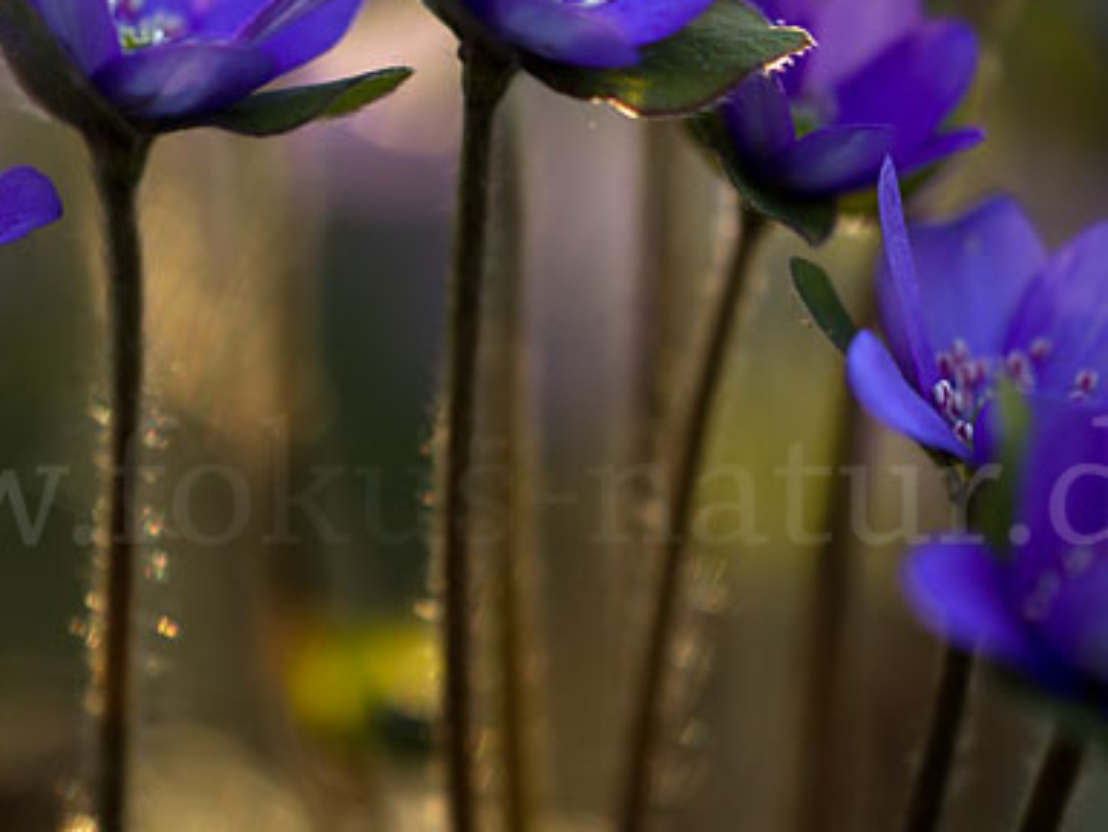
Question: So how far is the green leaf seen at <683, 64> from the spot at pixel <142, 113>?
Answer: ~0.027 m

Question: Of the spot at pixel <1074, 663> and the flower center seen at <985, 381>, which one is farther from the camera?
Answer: the flower center seen at <985, 381>

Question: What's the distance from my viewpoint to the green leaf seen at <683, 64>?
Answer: ~0.145 m

